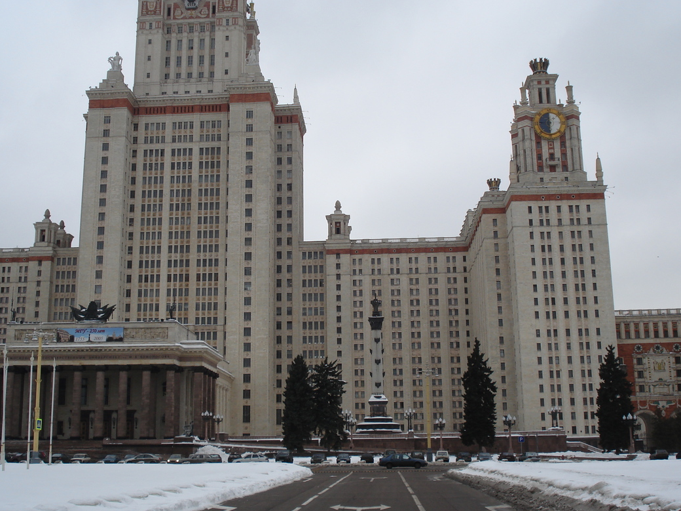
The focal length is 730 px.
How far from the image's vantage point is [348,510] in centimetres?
2429

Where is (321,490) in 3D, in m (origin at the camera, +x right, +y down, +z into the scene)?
(-0.86, 10.84, 33.78)

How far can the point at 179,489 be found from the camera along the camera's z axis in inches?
1087

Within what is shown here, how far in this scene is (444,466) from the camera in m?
65.3

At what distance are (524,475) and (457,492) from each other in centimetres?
372

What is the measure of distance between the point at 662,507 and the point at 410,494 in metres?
13.8

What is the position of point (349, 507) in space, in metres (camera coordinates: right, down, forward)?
(0.33, 8.69, 25.29)

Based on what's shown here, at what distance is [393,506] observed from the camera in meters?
25.4

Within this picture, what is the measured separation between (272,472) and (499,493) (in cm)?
1768

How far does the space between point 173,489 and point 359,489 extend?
9.84m

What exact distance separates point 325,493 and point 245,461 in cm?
3791

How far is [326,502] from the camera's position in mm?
27489

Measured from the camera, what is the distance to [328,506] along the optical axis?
85.1 feet

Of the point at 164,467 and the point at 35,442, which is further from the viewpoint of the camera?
the point at 35,442

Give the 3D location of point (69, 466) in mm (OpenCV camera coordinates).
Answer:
(-19779, 15369, 53037)

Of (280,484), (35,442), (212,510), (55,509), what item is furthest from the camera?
(35,442)

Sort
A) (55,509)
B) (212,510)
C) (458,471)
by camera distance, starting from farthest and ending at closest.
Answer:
(458,471), (212,510), (55,509)

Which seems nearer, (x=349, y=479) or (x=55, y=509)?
(x=55, y=509)

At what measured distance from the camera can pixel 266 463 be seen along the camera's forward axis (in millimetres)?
60004

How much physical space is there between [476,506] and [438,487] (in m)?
10.2

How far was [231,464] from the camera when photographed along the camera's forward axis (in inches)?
2251

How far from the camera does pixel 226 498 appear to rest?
28845 millimetres

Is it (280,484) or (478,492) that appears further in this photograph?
(280,484)
